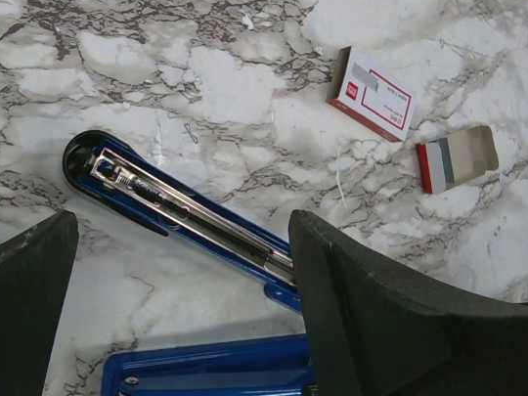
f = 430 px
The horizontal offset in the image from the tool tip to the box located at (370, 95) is 4.6 inches to the right.
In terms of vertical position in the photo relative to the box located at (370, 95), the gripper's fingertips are further down.
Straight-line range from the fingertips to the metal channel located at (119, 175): 1.8 inches.
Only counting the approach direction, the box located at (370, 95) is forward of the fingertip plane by 5.2 inches.
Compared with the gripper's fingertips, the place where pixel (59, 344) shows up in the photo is lower.
